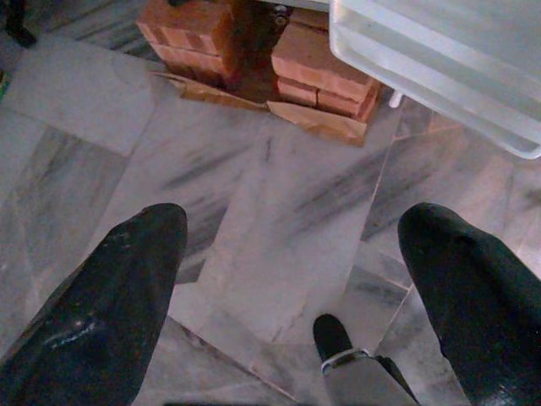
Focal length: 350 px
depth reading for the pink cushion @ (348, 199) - Not in frame
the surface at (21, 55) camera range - 998 mm
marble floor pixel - (279, 178)
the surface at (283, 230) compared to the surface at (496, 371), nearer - The surface at (496, 371)
